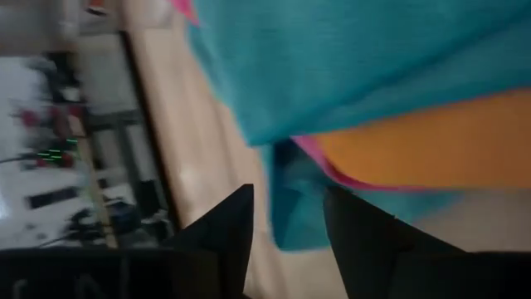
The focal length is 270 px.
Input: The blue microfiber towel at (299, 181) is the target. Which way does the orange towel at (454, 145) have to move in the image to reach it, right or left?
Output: Left
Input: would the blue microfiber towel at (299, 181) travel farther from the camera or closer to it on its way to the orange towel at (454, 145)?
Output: Closer
